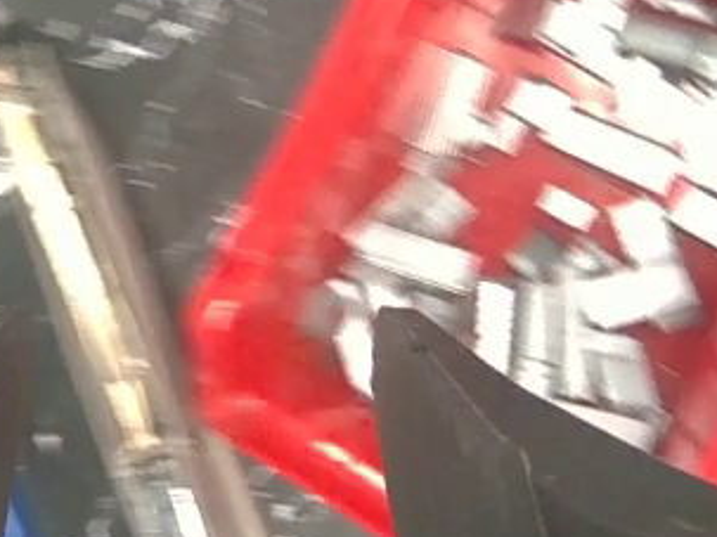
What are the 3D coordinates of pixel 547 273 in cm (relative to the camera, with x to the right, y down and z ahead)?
(5.1, 0.1, 29.4)

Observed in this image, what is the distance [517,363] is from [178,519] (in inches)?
4.42

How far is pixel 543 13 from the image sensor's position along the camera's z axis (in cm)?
28.7

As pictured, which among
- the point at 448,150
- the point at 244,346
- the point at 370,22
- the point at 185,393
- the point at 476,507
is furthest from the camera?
the point at 185,393

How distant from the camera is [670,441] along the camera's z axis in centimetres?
28.3

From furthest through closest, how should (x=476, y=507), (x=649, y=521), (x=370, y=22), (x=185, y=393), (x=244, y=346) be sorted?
(x=185, y=393) → (x=244, y=346) → (x=370, y=22) → (x=476, y=507) → (x=649, y=521)

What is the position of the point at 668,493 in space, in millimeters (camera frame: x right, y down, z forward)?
(22, 16, 79)

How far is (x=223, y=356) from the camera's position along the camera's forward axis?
0.855ft

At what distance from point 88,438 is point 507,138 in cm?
16.9

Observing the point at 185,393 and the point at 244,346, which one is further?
the point at 185,393

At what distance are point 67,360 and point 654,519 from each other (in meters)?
0.295

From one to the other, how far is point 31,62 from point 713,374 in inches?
8.36

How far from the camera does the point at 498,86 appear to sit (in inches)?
11.63

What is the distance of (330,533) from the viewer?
12.73 inches

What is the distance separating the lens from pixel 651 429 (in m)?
0.287

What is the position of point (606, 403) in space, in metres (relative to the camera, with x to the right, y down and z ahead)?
(0.064, 0.035, 0.288)

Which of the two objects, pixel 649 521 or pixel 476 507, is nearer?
pixel 649 521

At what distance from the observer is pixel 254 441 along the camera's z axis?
285mm

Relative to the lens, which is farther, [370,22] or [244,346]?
[244,346]

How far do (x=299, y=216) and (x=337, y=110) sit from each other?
0.096ft

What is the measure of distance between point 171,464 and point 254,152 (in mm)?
99

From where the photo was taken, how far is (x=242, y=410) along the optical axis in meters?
0.277

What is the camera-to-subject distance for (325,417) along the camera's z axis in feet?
0.949
